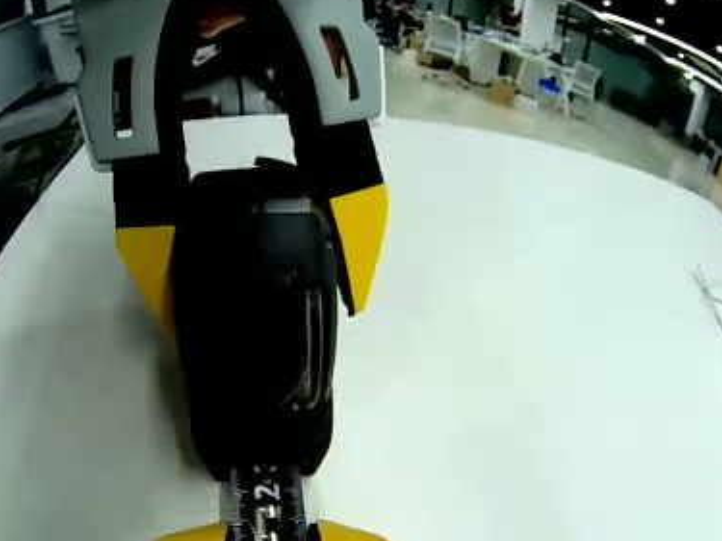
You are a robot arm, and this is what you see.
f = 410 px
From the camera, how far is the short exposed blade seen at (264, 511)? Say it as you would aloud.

One hundred seven millimetres

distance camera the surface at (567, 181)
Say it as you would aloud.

Four hundred twelve millimetres

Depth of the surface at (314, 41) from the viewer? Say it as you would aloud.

One hundred fifteen millimetres

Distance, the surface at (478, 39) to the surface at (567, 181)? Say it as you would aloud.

Three thousand nine hundred eighty-six millimetres

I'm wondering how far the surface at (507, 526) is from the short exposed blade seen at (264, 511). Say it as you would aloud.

Ninety millimetres

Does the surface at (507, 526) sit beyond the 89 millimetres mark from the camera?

Yep

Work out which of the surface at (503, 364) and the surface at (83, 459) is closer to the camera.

The surface at (83, 459)

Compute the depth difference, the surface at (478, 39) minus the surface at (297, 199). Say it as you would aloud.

Three thousand four hundred thirty-eight millimetres

